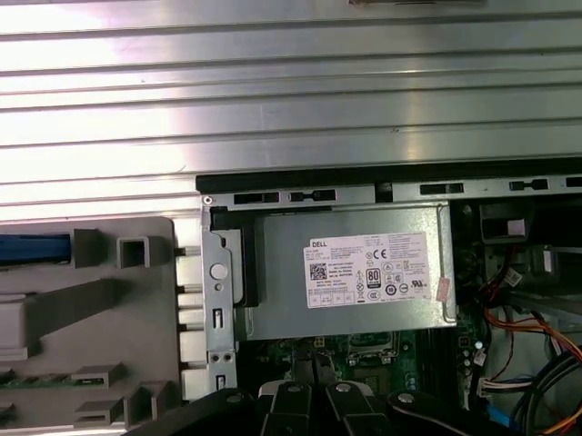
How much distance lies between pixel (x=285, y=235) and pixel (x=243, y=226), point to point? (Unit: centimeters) approx. 2.8 cm
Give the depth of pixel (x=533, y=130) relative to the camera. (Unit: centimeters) approx. 38.9 cm
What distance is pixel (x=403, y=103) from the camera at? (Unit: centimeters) approx. 38.7 cm
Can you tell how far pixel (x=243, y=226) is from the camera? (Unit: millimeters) approx. 210 mm
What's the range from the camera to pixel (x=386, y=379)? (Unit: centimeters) approx. 35.9 cm
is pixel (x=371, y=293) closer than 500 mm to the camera yes
